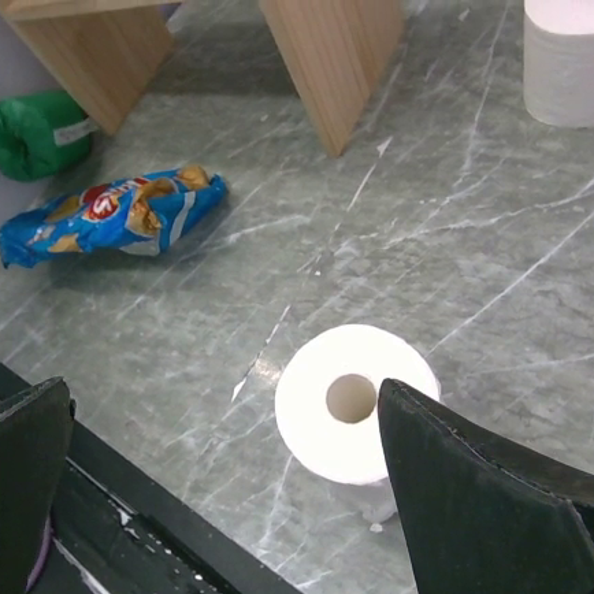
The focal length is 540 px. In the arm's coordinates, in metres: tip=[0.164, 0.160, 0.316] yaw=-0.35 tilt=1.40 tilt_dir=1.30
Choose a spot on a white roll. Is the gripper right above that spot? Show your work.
White roll: pixel (330, 382)
Spot straight below the gripper: (425, 536)
Gap right in the picture: about -0.032 m
Gap up in the picture: about 0.090 m
Picture right, in the arm's axes = (cos(yaw), sin(yaw)) = (cos(-0.35), sin(-0.35)) = (0.939, -0.343)
Picture up, in the arm's axes = (-sin(yaw), cos(yaw)) = (0.343, 0.939)
Move = gap right * picture right + gap up * picture up = -0.032 * (0.939, -0.343) + 0.090 * (0.343, 0.939) = (0.001, 0.095) m
Target = tip + move = (0.164, 0.160) + (0.001, 0.095) = (0.165, 0.255) m
Length of the move = sqrt(0.001^2 + 0.095^2) = 0.095 m
Lined up (within 0.02 m)? 0.095 >= 0.02, so no
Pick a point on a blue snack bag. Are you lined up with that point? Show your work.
Blue snack bag: pixel (136, 215)
Spot straight below the gripper: (425, 536)
Gap right in the picture: about -0.213 m
Gap up in the picture: about 0.300 m
Picture right, in the arm's axes = (cos(yaw), sin(yaw)) = (cos(-0.35), sin(-0.35)) = (0.939, -0.343)
Picture up, in the arm's axes = (-sin(yaw), cos(yaw)) = (0.343, 0.939)
Move = gap right * picture right + gap up * picture up = -0.213 * (0.939, -0.343) + 0.300 * (0.343, 0.939) = (-0.097, 0.355) m
Target = tip + move = (0.164, 0.160) + (-0.097, 0.355) = (0.067, 0.515) m
Length of the move = sqrt((-0.097)^2 + 0.355^2) = 0.368 m
Lined up (within 0.02 m)? 0.368 >= 0.02, so no
